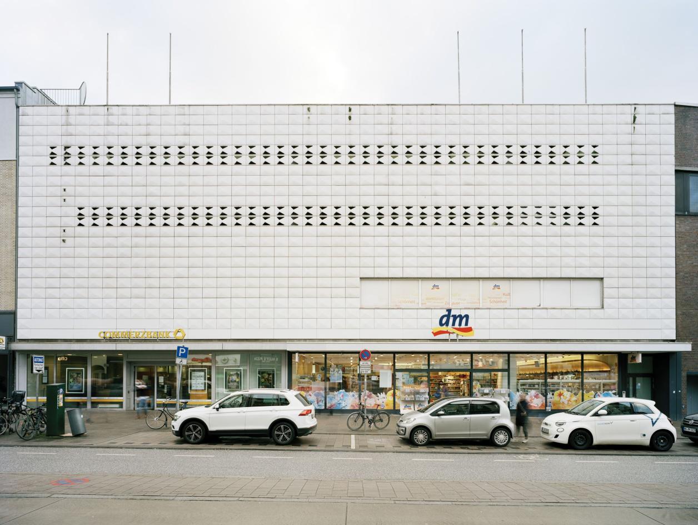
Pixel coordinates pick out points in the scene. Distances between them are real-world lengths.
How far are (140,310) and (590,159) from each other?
20.8 metres

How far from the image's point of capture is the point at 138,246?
23.6m

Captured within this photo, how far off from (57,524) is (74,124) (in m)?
20.6

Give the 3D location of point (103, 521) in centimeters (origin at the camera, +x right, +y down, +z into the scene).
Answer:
(-370, 389, 808)

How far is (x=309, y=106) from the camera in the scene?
23859 mm

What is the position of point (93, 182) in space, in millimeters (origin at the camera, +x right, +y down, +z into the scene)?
(-11376, -3570, 23891)

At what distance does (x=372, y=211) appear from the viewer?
23.6m

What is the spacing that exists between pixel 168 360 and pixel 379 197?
11778mm

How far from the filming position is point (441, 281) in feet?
76.7

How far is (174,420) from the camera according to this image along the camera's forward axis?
15.8 metres

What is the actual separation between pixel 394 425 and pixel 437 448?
488 centimetres

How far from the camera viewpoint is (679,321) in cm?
2338

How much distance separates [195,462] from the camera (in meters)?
12.9

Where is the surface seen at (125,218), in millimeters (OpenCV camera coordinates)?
(-9878, -1951, 23734)

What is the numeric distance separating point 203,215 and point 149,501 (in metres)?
16.0

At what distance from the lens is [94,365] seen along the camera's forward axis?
78.4ft

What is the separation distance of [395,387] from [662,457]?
10.7 m

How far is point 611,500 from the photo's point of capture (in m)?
9.62
